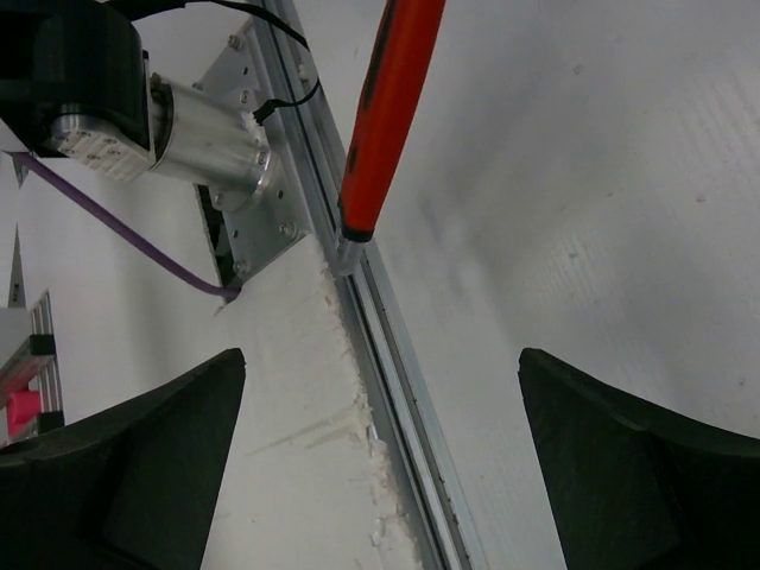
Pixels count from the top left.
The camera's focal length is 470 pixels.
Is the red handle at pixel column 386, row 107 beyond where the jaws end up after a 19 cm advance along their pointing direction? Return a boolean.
false
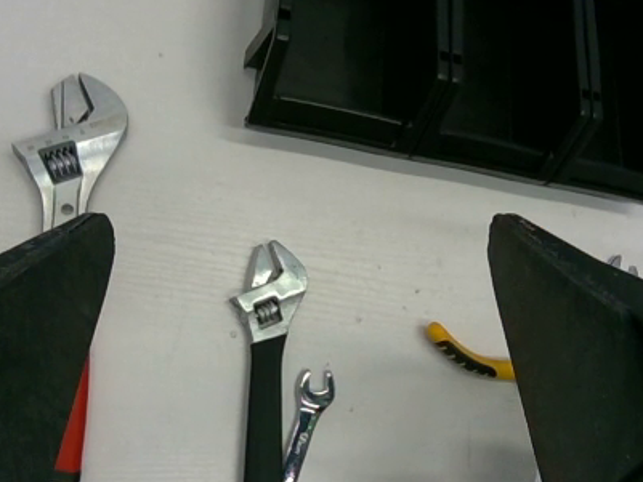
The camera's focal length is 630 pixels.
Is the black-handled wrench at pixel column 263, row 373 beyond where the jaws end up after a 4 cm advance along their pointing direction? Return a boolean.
true
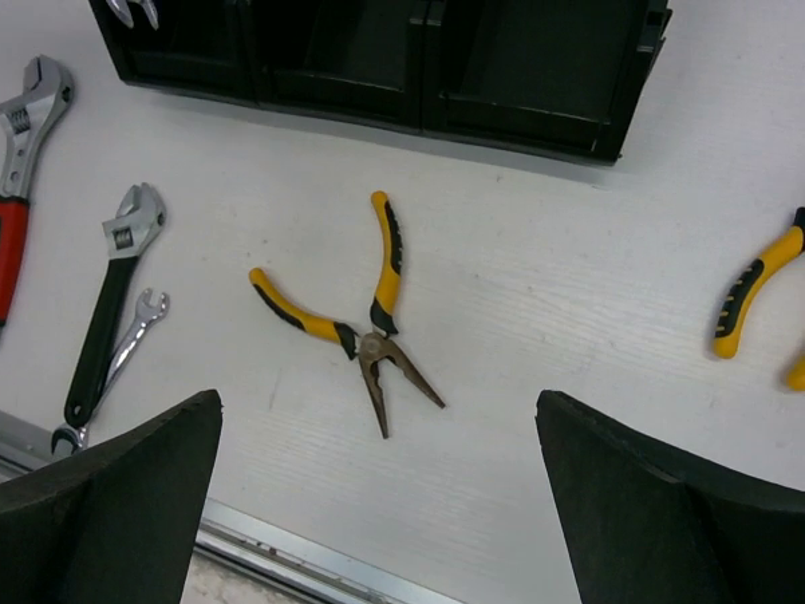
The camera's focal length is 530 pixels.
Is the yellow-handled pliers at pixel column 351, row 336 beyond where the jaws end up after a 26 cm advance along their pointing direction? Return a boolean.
false
